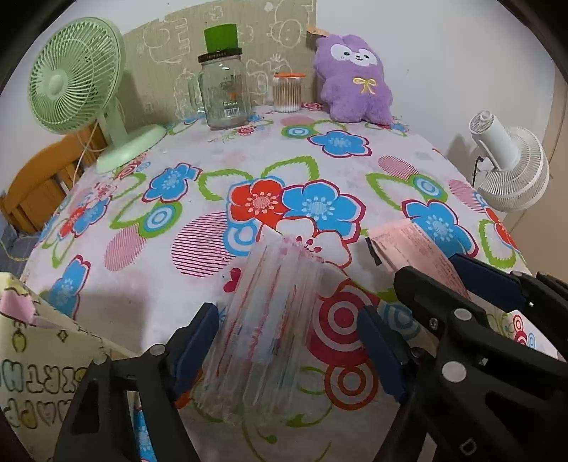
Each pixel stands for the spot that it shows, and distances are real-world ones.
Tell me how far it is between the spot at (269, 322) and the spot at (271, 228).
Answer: About 8 centimetres.
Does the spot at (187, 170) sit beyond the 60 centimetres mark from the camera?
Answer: no
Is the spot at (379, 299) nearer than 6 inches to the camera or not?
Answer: yes
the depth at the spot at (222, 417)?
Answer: 9 centimetres from the camera.
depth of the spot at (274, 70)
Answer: Its depth is about 35 centimetres.
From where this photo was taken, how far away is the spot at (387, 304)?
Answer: Depth: 12 centimetres.
